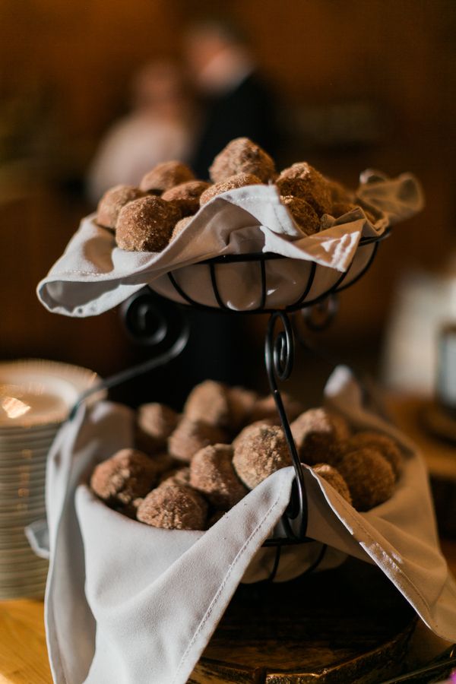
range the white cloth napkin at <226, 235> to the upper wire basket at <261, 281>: 64 mm
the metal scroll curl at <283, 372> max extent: 232 mm
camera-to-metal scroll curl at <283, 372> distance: 1094 mm
